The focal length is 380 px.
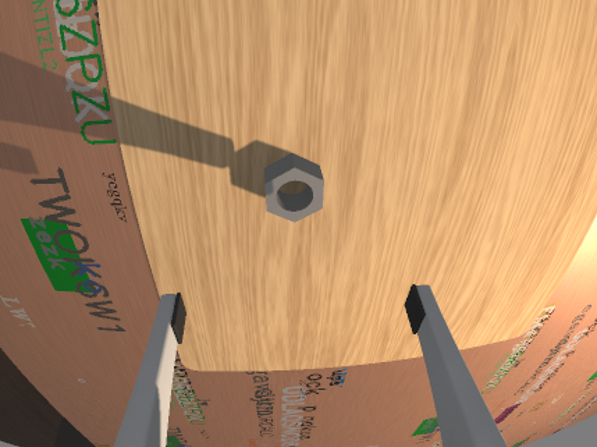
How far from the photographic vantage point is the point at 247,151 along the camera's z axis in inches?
6.60

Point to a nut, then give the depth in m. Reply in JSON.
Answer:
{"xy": [297, 201], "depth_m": 0.180}

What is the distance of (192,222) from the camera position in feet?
0.623

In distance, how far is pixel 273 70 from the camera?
0.477 feet

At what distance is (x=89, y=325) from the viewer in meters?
0.243

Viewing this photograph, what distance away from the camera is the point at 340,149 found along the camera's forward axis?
6.76 inches

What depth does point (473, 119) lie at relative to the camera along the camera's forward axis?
0.168 m

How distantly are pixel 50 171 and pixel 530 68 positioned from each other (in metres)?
0.245

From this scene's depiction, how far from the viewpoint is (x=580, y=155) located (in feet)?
0.617

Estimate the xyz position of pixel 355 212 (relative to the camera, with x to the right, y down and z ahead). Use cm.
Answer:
(2.9, -0.5, 19.5)

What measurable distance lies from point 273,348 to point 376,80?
0.197 metres

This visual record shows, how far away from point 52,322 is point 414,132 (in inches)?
10.84

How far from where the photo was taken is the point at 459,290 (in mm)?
249

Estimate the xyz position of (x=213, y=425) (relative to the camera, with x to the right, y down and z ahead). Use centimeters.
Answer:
(-8.5, 21.7, 36.4)
